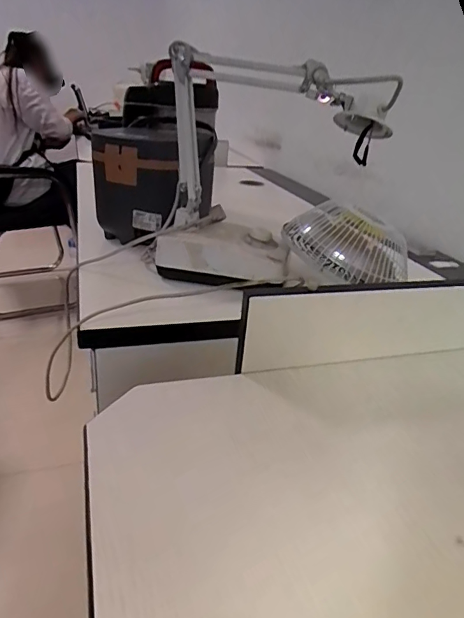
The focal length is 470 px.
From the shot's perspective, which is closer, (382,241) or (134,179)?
(382,241)

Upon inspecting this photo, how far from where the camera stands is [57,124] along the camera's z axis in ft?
7.23

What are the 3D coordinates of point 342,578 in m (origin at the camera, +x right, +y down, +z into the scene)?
(0.072, 0.175, 0.303)

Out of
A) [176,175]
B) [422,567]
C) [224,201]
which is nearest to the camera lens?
[422,567]

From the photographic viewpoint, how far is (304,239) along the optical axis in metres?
0.65

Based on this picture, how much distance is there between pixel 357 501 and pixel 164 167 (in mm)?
564

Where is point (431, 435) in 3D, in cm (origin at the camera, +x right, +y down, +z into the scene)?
(17.9, 11.3, 41.8)

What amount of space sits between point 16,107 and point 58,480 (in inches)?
61.11

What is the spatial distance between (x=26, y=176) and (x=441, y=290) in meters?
2.00

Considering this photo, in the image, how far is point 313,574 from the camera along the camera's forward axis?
303 mm

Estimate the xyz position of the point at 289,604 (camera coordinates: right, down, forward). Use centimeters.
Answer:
(3.5, 17.9, 28.2)

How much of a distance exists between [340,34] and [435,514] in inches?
27.73

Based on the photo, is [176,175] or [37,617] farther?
[37,617]

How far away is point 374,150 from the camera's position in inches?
41.83

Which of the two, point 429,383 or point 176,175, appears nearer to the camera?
point 429,383

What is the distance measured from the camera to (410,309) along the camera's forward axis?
520 millimetres

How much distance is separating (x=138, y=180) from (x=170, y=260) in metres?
0.18

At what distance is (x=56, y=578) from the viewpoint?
173.3 cm

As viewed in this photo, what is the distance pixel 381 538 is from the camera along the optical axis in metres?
0.33

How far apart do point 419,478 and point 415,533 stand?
5.4 cm

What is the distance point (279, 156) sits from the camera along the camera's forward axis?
1.72 meters

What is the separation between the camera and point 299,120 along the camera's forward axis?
1.57 meters

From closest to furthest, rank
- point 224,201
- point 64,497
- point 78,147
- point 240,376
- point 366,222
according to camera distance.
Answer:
point 240,376 → point 366,222 → point 224,201 → point 64,497 → point 78,147
